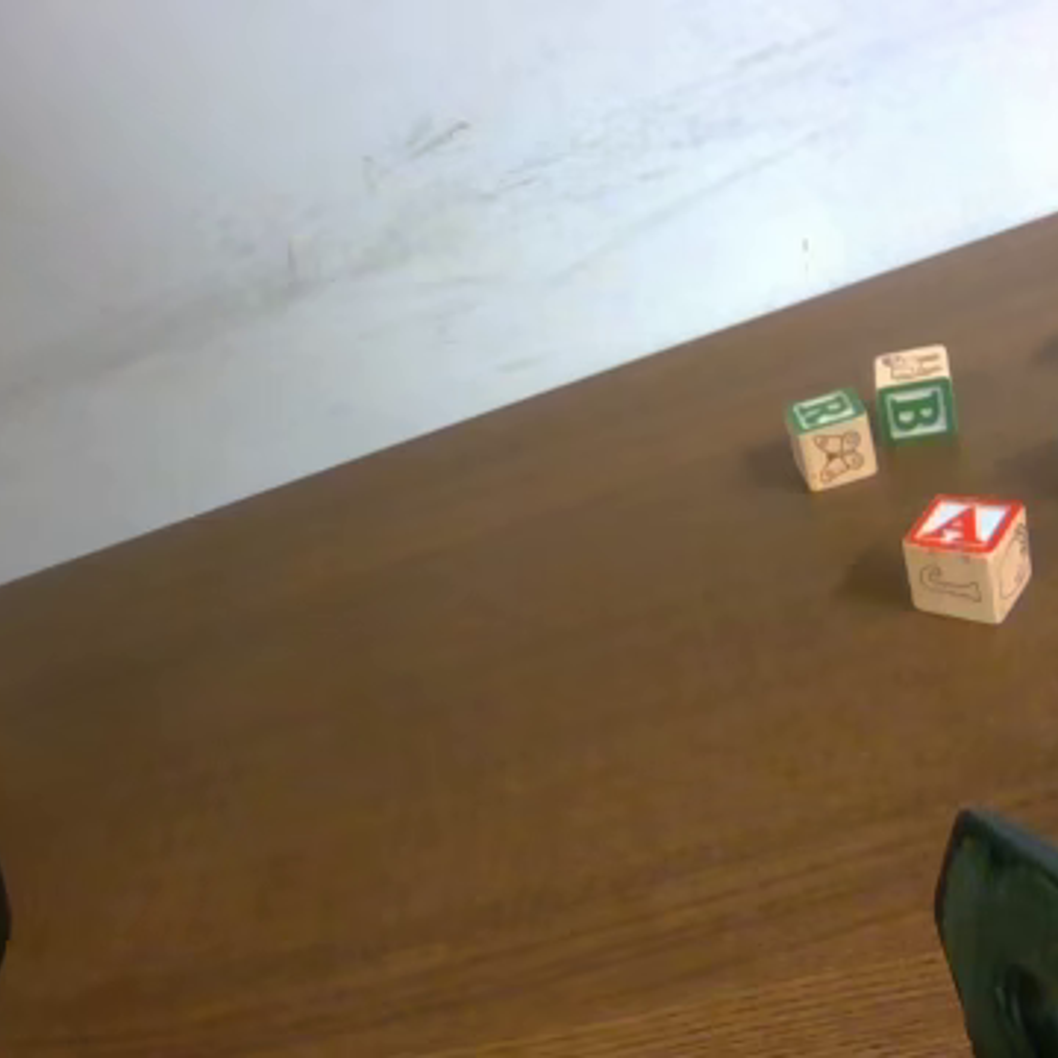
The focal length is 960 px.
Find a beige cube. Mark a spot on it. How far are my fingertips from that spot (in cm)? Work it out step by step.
Where the fingertips would meet: at (468, 868), depth ≈ 9.5 cm
Beige cube: at (968, 542), depth ≈ 31.3 cm
Forward = object depth - fingertip depth = 31.3 - 9.5 = 21.8 cm
Right of the fingertips ≈ 16.2 cm
Down from the fingertips ≈ -3.0 cm
Total distance = sqrt(forward^2 + right^2 + down^2) = sqrt(21.8^2 + 16.2^2 + (-3.0)^2) = 27.3 cm
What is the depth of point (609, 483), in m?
0.494
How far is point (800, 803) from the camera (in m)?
0.291
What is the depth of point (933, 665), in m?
0.316
